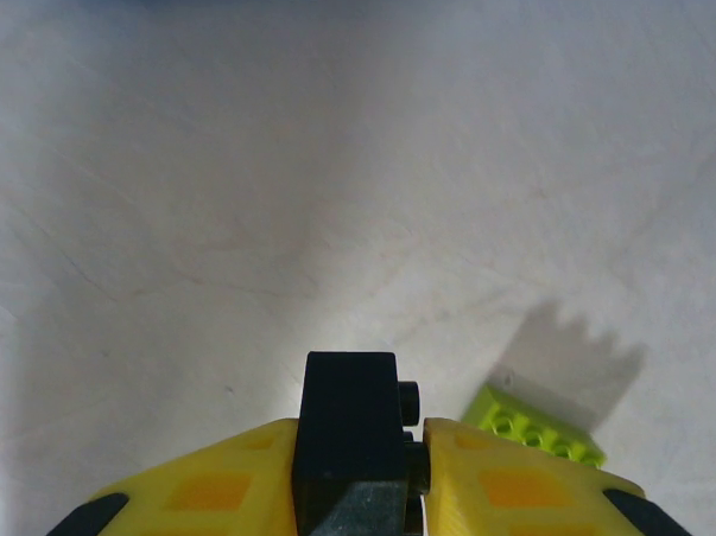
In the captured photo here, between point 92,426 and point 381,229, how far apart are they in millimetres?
174

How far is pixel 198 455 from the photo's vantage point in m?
0.073

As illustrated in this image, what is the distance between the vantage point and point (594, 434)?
236 millimetres

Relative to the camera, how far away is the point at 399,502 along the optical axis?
7.7 cm

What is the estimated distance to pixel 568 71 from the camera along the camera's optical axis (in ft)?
0.639

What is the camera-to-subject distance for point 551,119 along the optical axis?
199 mm

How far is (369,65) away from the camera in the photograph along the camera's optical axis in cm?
19.3

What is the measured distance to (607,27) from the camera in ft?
0.627

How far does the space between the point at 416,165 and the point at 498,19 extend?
67 mm

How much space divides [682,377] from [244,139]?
0.783 ft

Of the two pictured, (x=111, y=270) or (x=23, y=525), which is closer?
(x=111, y=270)

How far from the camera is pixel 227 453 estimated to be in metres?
0.074

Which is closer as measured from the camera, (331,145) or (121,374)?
(331,145)

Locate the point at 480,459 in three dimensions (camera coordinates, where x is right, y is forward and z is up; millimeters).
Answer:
(19, 72, -30)

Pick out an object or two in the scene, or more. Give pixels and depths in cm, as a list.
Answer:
- black lego [348,425]: 8.3 cm

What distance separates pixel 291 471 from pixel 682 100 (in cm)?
22.1

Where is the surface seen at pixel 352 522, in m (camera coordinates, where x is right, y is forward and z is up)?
(-0.001, 0.079, -0.043)

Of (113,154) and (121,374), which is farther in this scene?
(121,374)
